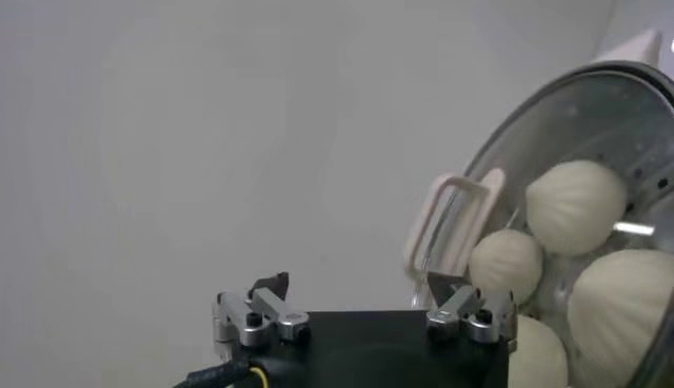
i need the depth for the surface at (x=368, y=206)
No need to be exact. Spell it out.
Sixty centimetres
i need the depth for the surface at (x=222, y=43)
No need to be exact. Spell it out.
Fifty-nine centimetres
i need the depth for the surface at (x=76, y=279)
No need to be exact. Spell it out.
Sixty centimetres
i need the depth for the surface at (x=493, y=179)
No need to be exact. Spell it out.
Thirty-five centimetres
i need the depth for the surface at (x=470, y=24)
No need to be exact. Spell it out.
Sixty centimetres
i need the depth for the surface at (x=399, y=180)
No need to be exact. Spell it out.
Sixty centimetres
i need the depth for the surface at (x=527, y=50)
No need to be exact. Spell it out.
Sixty centimetres
